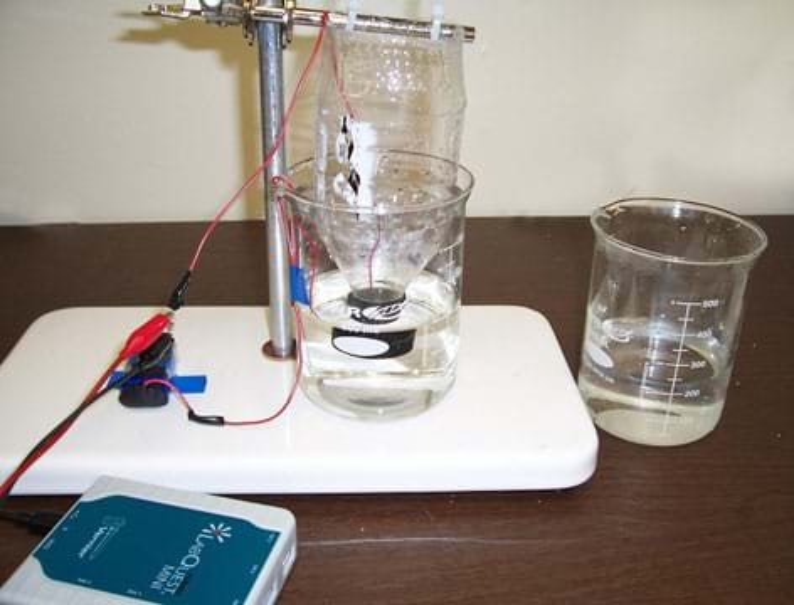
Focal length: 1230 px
The true width of the glass beaker located at (377, 283) is 9 cm.
The distance between the lens and the clear plastic bottle is 72 cm.
Taking its longest dimension, the glass beaker located at (377, 283) measures about 15 cm.
Straight-line distance, the glass beaker located at (377, 283) to the metal rod at top located at (362, 22): 15 cm.
